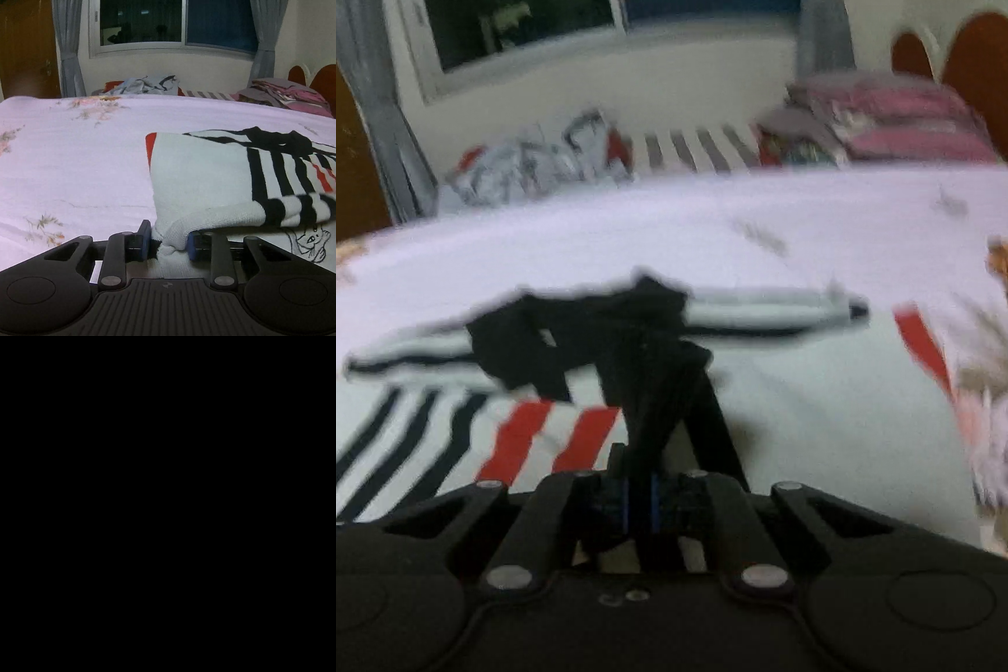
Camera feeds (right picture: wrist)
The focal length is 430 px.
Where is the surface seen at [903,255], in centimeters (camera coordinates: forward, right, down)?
(32.1, 19.3, -6.8)

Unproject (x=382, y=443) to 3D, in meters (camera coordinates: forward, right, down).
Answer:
(0.213, -0.173, 0.064)

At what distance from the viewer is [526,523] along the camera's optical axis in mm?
70

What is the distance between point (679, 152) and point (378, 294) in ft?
4.034

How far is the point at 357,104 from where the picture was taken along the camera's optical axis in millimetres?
1340

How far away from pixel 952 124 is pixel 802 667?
1135 mm

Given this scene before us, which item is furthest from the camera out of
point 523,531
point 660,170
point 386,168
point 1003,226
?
point 386,168

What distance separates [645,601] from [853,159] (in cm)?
95.9

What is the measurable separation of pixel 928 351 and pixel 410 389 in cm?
31.9

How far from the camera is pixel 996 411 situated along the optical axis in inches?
8.00

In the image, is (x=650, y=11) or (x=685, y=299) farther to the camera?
(x=650, y=11)

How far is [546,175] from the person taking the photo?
119.0 cm

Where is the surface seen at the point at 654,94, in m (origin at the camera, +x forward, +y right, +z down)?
(1.549, -0.056, -0.969)

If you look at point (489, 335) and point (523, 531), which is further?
point (489, 335)

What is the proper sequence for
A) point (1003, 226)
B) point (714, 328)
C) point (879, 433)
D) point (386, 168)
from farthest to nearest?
point (386, 168)
point (1003, 226)
point (714, 328)
point (879, 433)

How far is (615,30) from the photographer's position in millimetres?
1410

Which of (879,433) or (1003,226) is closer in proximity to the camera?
(879,433)

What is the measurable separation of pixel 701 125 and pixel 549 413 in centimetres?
168.4

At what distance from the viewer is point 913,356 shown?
22.0cm

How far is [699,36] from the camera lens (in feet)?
4.701

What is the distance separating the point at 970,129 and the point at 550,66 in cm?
149.2

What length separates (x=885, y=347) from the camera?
23.0 centimetres

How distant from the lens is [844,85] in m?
0.904
